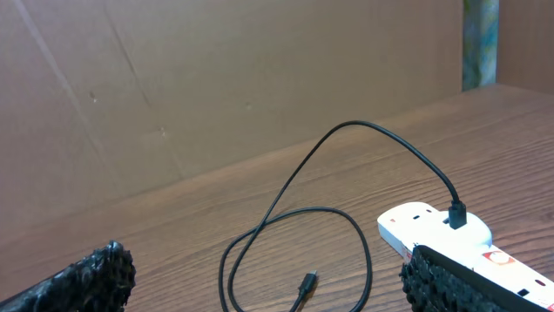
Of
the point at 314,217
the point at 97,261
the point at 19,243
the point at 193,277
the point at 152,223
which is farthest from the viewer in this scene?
the point at 19,243

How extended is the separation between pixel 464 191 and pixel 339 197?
0.527ft

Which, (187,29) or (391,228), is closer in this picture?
(391,228)

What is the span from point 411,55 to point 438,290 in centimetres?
62.2

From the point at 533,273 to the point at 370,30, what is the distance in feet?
1.59

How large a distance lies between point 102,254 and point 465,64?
29.29 inches

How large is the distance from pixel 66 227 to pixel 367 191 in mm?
617

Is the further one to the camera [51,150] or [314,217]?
[51,150]

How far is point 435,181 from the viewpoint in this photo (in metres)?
0.39

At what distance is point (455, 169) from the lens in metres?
0.41

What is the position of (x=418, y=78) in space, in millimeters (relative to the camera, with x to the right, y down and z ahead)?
(309, -170, 616)

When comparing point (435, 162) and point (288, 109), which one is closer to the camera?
point (435, 162)

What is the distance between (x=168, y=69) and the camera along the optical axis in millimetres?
557

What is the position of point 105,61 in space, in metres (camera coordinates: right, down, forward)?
(-0.333, -0.184, 0.540)

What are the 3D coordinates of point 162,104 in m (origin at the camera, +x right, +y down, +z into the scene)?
(-0.237, -0.107, 0.580)

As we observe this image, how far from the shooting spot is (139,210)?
56.7 centimetres

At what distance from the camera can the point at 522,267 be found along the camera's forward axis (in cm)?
23.8

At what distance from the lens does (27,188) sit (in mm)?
616

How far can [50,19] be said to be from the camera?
1.658 feet

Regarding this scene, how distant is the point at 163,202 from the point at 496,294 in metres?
0.58

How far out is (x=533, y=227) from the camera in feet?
0.95

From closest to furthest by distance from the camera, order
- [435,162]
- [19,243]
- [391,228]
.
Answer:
[391,228]
[435,162]
[19,243]

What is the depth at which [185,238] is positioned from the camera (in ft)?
1.45
